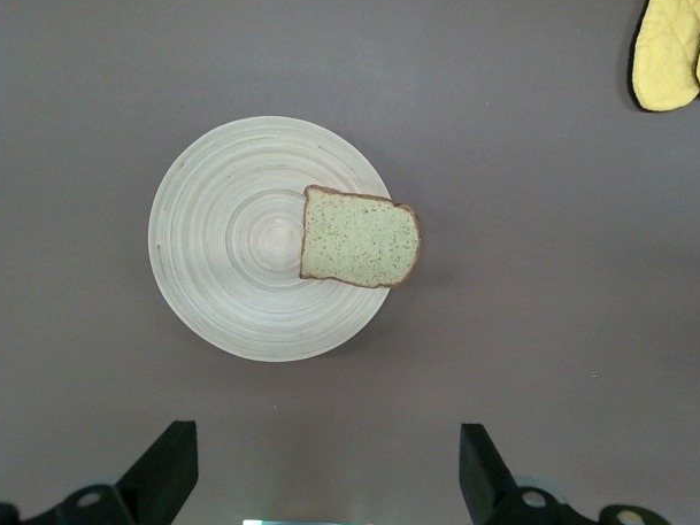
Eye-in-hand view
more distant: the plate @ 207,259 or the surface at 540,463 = surface at 540,463
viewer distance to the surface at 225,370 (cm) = 61.0
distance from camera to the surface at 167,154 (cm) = 54.7
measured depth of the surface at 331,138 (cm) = 51.3
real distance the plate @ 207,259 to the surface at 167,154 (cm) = 13.6
